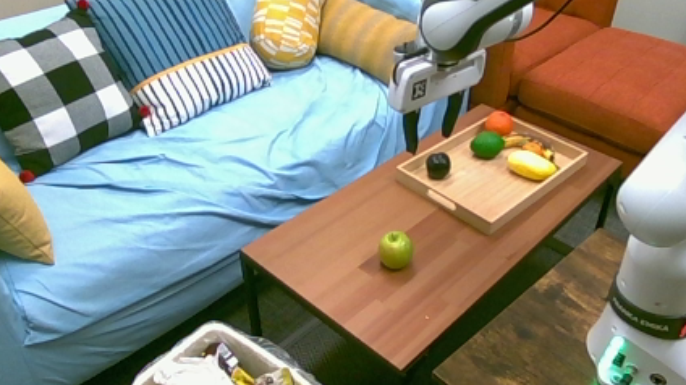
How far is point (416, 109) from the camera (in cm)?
105.5
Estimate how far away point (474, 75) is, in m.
1.111
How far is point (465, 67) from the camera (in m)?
1.086
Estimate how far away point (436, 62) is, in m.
1.023
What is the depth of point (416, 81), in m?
1.015
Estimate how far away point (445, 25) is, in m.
0.853
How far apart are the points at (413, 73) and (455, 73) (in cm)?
10.7
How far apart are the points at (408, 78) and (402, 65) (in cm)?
2.2
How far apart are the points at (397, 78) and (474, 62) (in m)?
0.173
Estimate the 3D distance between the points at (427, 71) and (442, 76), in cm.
4.3
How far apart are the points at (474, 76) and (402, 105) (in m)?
0.175
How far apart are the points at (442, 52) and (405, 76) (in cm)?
12.2
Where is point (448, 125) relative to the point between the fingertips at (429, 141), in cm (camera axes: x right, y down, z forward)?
3.5, -2.9, 0.8
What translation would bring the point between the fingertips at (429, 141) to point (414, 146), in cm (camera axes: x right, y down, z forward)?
-2.9, 1.0, -4.0
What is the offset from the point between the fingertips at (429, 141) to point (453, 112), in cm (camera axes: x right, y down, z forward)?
4.2, -5.1, -1.0
